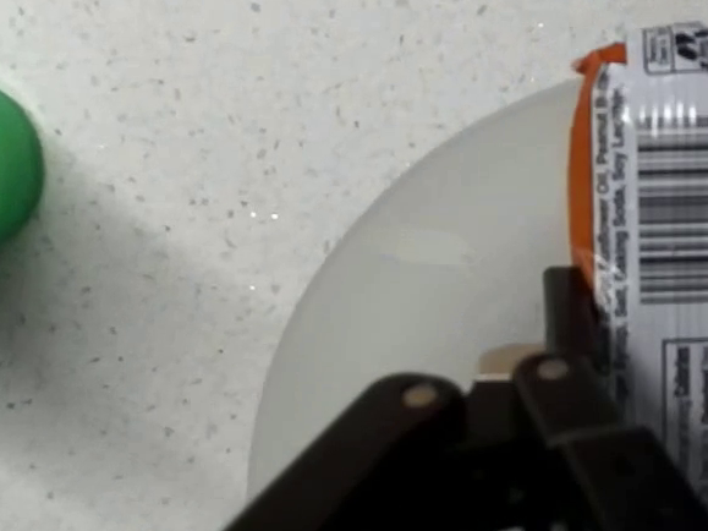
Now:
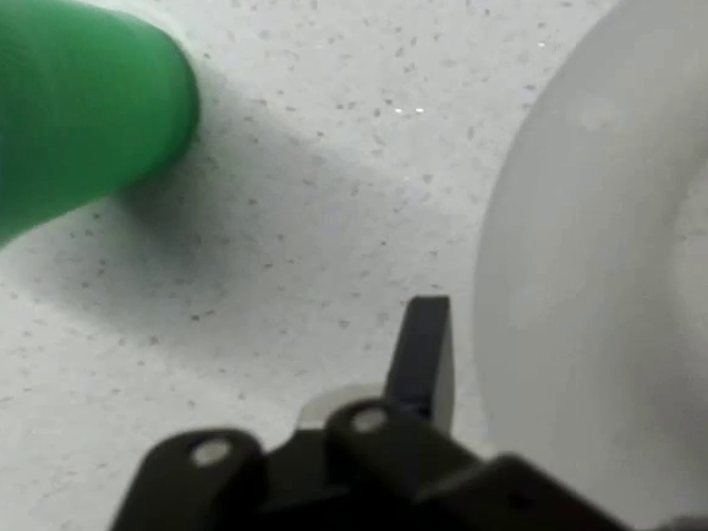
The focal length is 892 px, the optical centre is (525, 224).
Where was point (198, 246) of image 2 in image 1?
[23, 329]
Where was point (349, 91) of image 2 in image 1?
[203, 187]
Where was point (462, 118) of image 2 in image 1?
[319, 230]
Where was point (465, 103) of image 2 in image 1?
[323, 215]
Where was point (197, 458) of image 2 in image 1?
on the gripper
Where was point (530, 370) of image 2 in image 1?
hidden
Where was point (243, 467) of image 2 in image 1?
on the gripper
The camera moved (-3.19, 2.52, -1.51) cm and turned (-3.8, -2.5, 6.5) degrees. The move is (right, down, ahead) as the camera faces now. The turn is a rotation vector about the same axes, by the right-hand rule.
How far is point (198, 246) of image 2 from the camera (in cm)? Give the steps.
In image 1: (23, 329)
Lens distortion: small
With the camera's turn undone = (23, 329) rotated by (3.8, 2.5, -6.5) degrees = (88, 320)
Shift in x = 88 − 198 = -110 px
Pixels from centre = 88 − 525 = -437 px
Depth = (focal length × move right − pixels from centre × move ahead) / shift = (892 × (-3.19) − (-437) × (-1.51)) / (-110) = (-2845.48 − 659.87) / (-110) = -3505.35 / (-110) = 31.9 cm
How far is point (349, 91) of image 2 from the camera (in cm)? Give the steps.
In image 1: (203, 187)
Lens distortion: small
With the camera's turn undone = (203, 187) rotated by (3.8, 2.5, -6.5) degrees = (240, 163)
Shift in x = 240 − 349 = -109 px
Pixels from centre = 240 − 525 = -285 px
Depth = (focal length × move right − pixels from centre × move ahead) / shift = (892 × (-3.19) − (-285) × (-1.51)) / (-109) = (-2845.48 − 430.35) / (-109) = -3275.83 / (-109) = 30.1 cm
